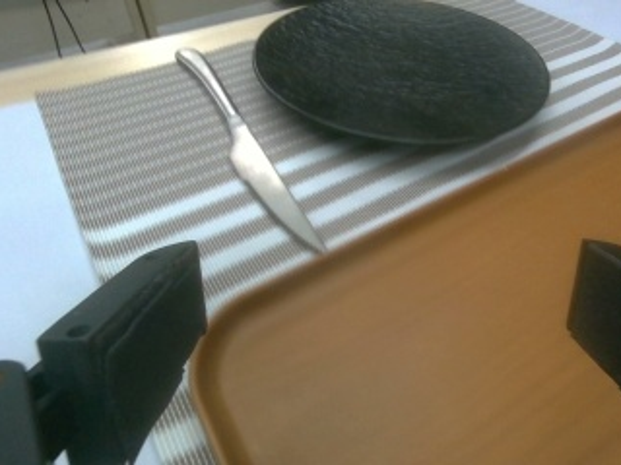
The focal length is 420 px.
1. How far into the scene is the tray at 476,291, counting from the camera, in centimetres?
18.9 centimetres from the camera.
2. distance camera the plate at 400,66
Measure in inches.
Close to 12.1 inches.
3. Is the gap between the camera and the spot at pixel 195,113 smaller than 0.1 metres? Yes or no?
No.
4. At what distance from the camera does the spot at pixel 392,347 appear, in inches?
Depth: 6.8 inches.
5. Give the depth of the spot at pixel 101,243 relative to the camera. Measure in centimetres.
21.6 centimetres from the camera.
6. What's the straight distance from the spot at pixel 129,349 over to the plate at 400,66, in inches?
Close to 11.6 inches.
